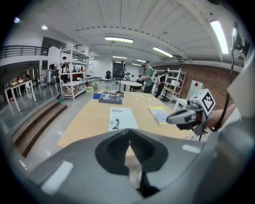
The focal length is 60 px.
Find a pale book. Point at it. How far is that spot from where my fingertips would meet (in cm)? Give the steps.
Where the fingertips would meet: at (132, 127), depth ≈ 11.0 cm
Pale book: at (121, 118), depth ≈ 43.7 cm
Forward = object depth - fingertip depth = 43.7 - 11.0 = 32.7 cm
Right of the fingertips ≈ -5.3 cm
Down from the fingertips ≈ 9.1 cm
Total distance = sqrt(forward^2 + right^2 + down^2) = sqrt(32.7^2 + (-5.3)^2 + 9.1^2) = 34.4 cm
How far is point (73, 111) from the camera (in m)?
1.345
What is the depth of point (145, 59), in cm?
509.5
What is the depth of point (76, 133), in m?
0.254
